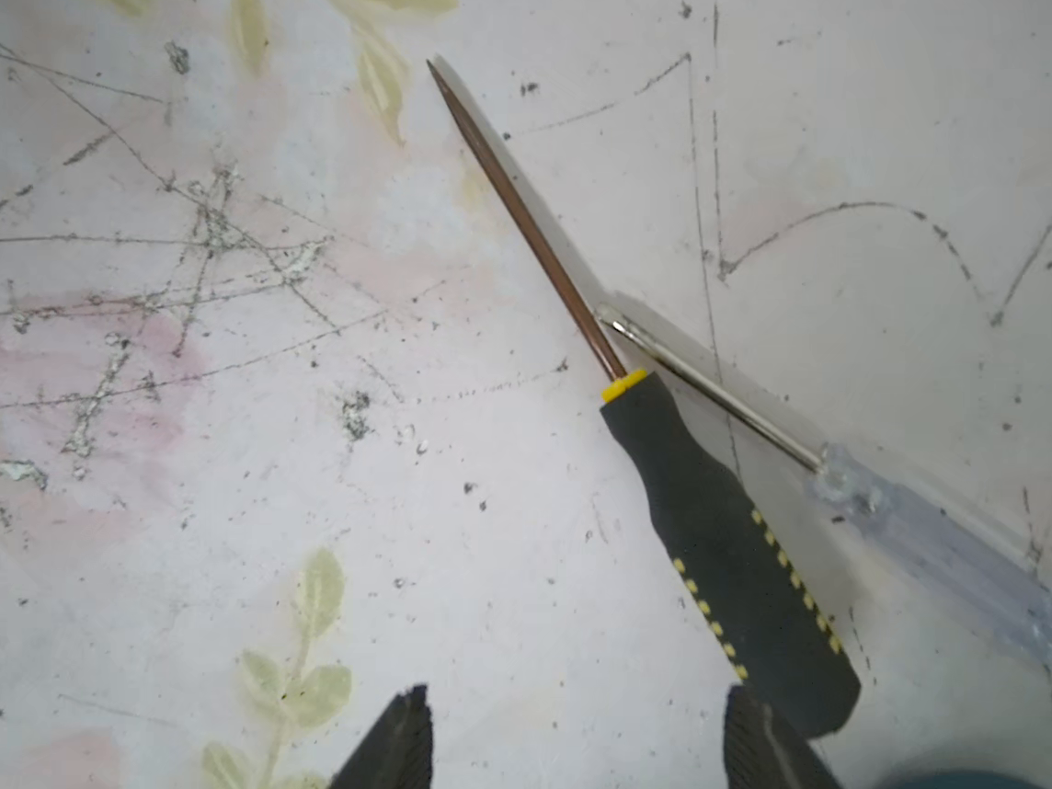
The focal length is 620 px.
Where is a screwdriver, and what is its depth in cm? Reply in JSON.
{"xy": [761, 612], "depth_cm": 14.9}
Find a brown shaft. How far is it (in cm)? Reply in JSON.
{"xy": [462, 115], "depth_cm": 17.6}
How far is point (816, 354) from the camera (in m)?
0.172
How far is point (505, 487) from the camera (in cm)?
18.2
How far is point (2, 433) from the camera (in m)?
0.195
